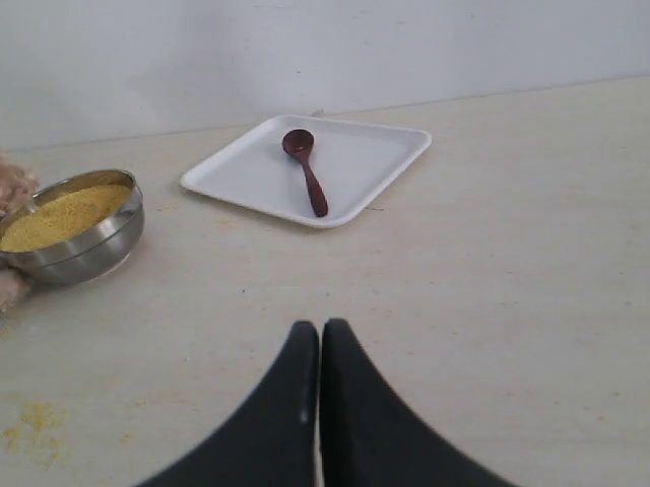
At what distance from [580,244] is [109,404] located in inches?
14.41

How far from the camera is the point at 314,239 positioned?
0.46 metres

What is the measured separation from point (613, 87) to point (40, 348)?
0.65 meters

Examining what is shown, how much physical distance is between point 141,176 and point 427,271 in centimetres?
43.6

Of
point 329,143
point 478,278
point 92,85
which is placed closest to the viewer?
point 478,278

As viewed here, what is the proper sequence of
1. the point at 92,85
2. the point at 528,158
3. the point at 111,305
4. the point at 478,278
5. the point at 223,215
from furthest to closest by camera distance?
1. the point at 92,85
2. the point at 223,215
3. the point at 528,158
4. the point at 111,305
5. the point at 478,278

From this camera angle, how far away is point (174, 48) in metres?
0.69

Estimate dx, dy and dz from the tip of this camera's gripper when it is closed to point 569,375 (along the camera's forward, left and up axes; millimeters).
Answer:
(176, -145, -58)

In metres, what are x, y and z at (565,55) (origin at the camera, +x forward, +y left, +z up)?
(0.587, -0.282, 0.195)

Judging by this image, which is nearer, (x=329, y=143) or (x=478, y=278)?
(x=478, y=278)

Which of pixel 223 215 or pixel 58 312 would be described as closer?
pixel 58 312

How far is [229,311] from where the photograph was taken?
40.9 centimetres

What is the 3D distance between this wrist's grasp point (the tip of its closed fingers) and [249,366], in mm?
251

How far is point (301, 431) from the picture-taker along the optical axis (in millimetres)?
73

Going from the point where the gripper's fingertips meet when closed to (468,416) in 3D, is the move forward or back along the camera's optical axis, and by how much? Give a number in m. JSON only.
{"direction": "forward", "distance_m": 0.169}

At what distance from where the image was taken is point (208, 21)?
2.148ft

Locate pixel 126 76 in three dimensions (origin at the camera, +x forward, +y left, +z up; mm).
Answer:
(734, 285, 212)

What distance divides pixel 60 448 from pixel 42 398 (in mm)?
58

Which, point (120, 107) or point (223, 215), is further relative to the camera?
point (120, 107)

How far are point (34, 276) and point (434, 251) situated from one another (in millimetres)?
360

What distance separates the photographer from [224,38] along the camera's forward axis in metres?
0.66

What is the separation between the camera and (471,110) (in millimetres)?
614

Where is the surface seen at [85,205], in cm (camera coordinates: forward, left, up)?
(52.6, 24.7, 1.8)

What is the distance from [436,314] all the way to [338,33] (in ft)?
1.34

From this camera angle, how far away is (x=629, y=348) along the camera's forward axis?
0.30 meters

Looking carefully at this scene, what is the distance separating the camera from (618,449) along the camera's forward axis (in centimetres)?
25.7

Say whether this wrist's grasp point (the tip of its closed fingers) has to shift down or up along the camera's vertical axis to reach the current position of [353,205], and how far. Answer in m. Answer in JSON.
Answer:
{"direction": "up", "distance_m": 0.049}
